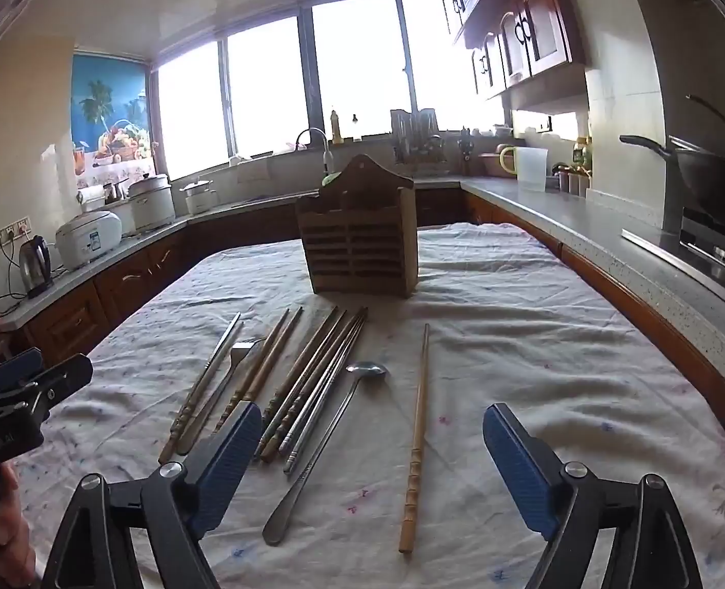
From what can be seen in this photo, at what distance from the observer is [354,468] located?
17.0cm

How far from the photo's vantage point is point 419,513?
0.446 feet

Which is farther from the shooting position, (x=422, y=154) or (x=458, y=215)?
(x=422, y=154)

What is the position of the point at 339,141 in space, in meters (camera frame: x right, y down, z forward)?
(-0.138, -0.888, 1.677)

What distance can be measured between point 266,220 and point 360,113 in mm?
954

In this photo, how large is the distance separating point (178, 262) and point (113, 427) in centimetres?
141.8

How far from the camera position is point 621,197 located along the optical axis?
0.539m

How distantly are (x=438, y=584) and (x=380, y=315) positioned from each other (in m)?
0.288

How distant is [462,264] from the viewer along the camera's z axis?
491mm

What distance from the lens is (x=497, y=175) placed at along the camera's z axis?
143.6 cm

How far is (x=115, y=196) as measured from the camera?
1.362 m

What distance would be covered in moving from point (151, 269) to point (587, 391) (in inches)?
61.00

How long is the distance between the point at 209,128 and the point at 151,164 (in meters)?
0.564

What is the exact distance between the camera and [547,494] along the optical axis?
59mm

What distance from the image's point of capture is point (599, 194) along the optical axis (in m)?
0.637

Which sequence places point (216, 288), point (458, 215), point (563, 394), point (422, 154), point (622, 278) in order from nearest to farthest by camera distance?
point (563, 394) → point (622, 278) → point (216, 288) → point (458, 215) → point (422, 154)

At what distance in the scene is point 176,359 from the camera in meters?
0.316

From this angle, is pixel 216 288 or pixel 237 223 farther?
pixel 237 223

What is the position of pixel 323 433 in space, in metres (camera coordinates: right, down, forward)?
(-0.027, 0.095, 0.200)

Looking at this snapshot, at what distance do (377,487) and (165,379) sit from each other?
0.254 metres

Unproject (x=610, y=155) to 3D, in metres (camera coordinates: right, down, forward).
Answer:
(0.611, -0.365, 0.548)

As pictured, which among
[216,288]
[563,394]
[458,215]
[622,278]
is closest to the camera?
[563,394]
